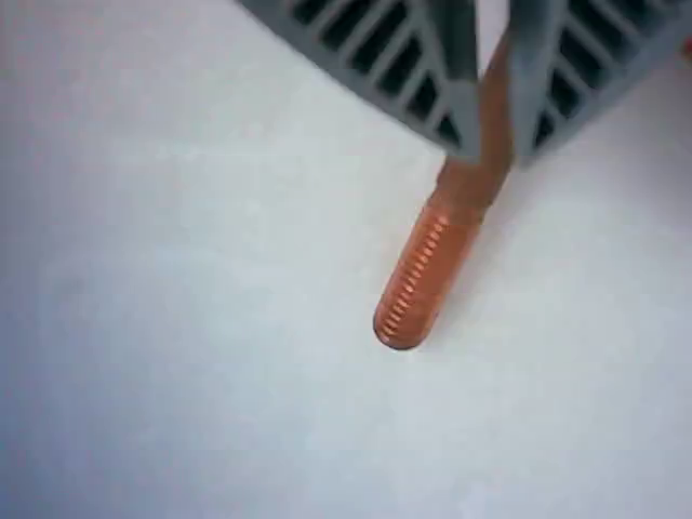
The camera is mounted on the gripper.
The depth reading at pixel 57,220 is 158 mm.
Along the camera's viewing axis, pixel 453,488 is 161 mm out.
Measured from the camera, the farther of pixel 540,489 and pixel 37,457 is pixel 540,489.
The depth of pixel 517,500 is 165 mm.
